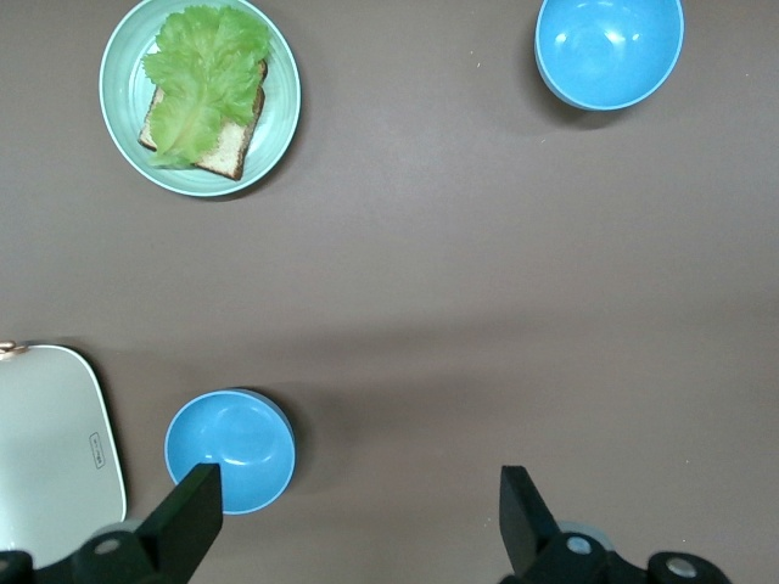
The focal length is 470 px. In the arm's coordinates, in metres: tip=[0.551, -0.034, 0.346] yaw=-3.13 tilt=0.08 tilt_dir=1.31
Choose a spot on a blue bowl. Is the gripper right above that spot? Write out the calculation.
Blue bowl: pixel (236, 428)
Going straight down, the gripper lands at: (390, 301)
Gap right in the image ≈ -0.175 m
Gap up in the image ≈ -0.139 m
Image right, in the arm's axes = (cos(yaw), sin(yaw)) = (cos(-3.13), sin(-3.13)) = (-1.000, -0.012)
Image up, in the arm's axes = (-sin(yaw), cos(yaw)) = (0.012, -1.000)
Move = gap right * image right + gap up * image up = -0.175 * (-1.000, -0.012) + (-0.139) * (0.012, -1.000) = (0.173, 0.141) m
New position = tip + move = (0.551, -0.034) + (0.173, 0.141) = (0.724, 0.107) m
Length of the move = sqrt(0.173^2 + 0.141^2) = 0.223 m
Lined up (within 0.02 m)? 0.223 >= 0.02, so no
